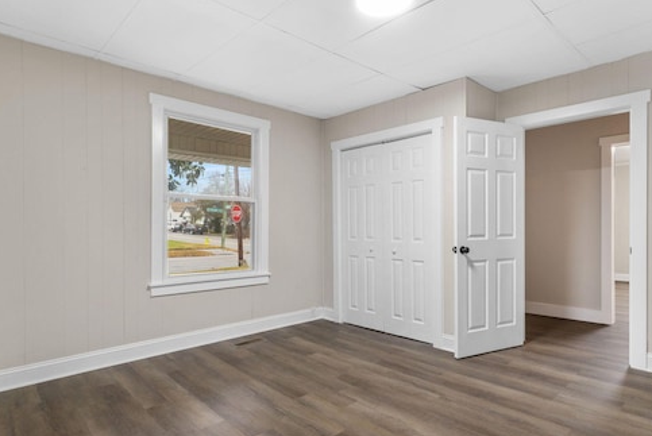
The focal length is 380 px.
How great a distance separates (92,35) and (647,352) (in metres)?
4.96

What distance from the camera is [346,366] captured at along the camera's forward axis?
319 centimetres

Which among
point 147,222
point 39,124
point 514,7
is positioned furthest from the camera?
point 147,222

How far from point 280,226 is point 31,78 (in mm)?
2619

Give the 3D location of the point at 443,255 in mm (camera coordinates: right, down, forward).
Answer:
(1158, 379, 3725)

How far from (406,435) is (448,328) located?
172 centimetres

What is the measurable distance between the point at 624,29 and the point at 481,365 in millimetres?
2765

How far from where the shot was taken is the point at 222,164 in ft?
13.6

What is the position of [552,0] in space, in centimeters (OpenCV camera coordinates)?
(141, -135, 240)

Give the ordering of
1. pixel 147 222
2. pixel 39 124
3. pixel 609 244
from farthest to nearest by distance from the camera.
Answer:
pixel 609 244, pixel 147 222, pixel 39 124

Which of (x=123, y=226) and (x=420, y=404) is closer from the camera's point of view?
(x=420, y=404)

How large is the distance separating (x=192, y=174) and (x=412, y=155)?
2.32 m

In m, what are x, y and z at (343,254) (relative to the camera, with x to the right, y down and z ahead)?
(0.22, 0.47, 4.79)

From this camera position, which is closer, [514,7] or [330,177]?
[514,7]

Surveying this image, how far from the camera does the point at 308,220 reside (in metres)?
4.87

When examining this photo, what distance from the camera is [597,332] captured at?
4.18m

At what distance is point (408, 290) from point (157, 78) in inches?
129

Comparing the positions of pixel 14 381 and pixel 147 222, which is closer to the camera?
pixel 14 381

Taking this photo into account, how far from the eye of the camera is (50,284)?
2.94 m

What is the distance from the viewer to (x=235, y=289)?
411cm

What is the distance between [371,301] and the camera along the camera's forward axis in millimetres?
4442

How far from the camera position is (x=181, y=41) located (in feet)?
9.63

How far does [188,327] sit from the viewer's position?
371cm
